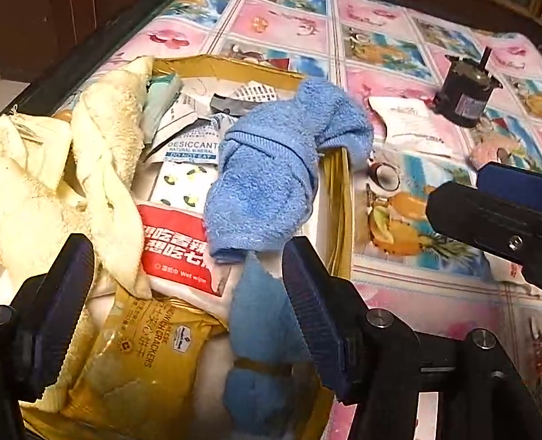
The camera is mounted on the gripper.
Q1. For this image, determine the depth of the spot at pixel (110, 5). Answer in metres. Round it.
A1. 1.28

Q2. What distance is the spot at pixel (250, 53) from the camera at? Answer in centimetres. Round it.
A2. 40

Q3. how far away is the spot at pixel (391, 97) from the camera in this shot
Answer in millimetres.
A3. 373

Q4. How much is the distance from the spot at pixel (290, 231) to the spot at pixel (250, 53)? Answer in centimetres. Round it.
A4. 30

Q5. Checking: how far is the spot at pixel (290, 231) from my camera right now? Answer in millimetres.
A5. 181

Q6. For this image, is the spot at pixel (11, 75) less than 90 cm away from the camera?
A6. Nope

